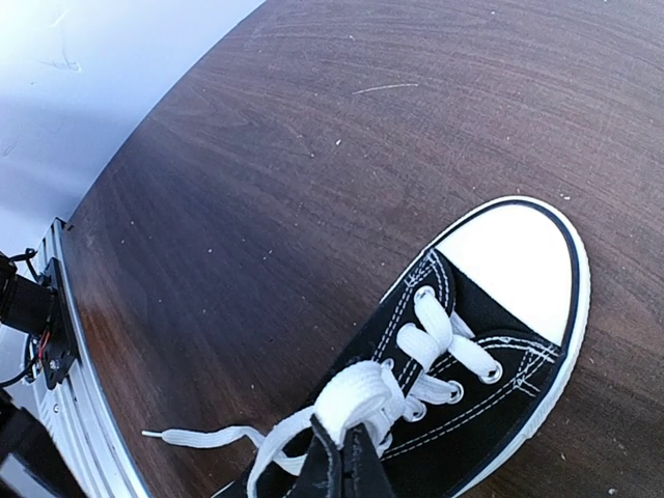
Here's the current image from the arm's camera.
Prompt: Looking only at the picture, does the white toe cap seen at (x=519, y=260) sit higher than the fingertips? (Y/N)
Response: Y.

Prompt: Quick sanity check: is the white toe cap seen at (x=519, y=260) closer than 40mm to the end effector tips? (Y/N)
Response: N.

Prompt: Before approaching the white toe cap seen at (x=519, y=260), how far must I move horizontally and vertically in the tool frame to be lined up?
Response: Right 73mm and up 29mm.

